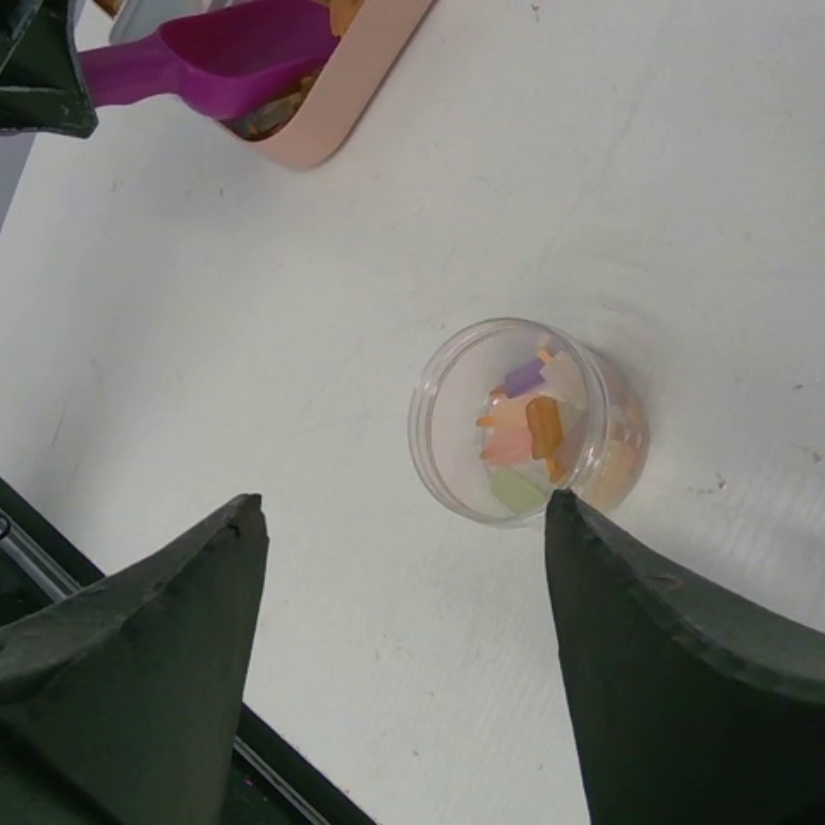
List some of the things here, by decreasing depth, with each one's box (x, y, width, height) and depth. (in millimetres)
pink plastic container: [229, 0, 204, 170], 421 mm
clear plastic jar: [409, 318, 239, 208], 368 mm
orange block: [476, 392, 60, 38], 351 mm
purple block: [502, 358, 43, 41], 350 mm
orange block: [526, 395, 38, 64], 332 mm

